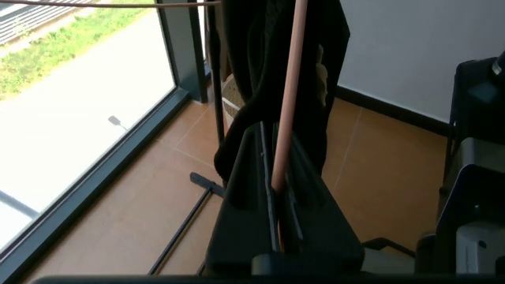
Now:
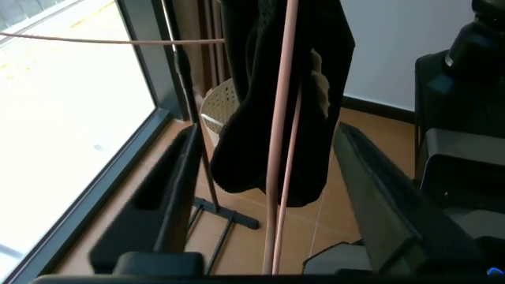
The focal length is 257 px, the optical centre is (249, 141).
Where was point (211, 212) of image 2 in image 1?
[219, 196]
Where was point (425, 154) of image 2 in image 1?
[458, 163]
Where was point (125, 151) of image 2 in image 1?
[141, 127]
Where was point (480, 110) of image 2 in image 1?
out of view
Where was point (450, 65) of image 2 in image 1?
[497, 73]
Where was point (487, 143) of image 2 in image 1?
out of view
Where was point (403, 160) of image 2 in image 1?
[419, 168]
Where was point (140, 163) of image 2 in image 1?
[155, 140]
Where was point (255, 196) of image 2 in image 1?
hidden
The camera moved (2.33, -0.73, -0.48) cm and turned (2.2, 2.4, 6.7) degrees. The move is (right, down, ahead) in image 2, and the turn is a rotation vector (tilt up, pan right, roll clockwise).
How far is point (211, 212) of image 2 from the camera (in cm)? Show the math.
In image 1: (219, 196)
Lens distortion: small
Corrected for the turn = (219, 196) rotated by (-2.2, -2.4, -6.7) degrees = (215, 211)
Disparity in x = 215 - 211 = 4 px, too small to triangulate
Depth ≈ 121.1 cm
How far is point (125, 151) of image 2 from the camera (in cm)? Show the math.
In image 1: (141, 127)
Lens distortion: small
Corrected for the turn = (141, 127) rotated by (-2.2, -2.4, -6.7) degrees = (128, 150)
Disparity in x = 128 - 125 = 3 px, too small to triangulate
Depth ≈ 139.7 cm
